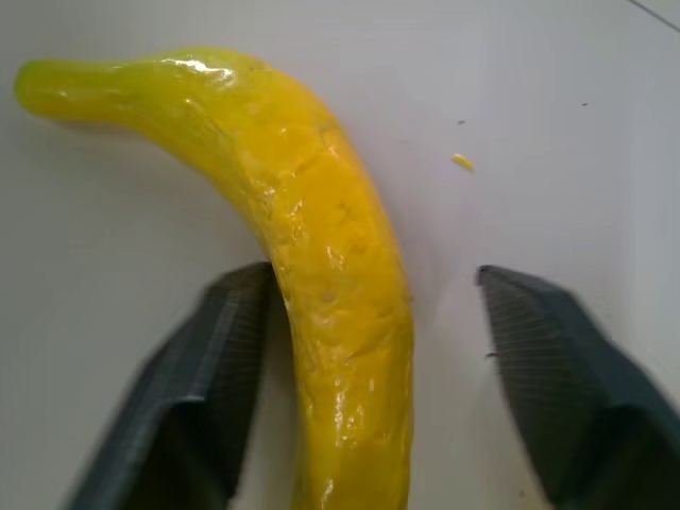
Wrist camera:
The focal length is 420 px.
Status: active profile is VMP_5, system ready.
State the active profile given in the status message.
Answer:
The active profile is VMP_5.
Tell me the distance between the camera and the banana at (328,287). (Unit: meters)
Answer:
0.073 meters
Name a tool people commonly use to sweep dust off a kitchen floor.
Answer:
People commonly use a broom to sweep dust off a kitchen floor.
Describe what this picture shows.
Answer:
A shiny yellow banana-shaped object with a greenish tip lies on a pale surface between two dark, blurry gripper fingers.
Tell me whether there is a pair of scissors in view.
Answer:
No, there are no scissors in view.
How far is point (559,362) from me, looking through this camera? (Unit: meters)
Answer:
0.067 meters
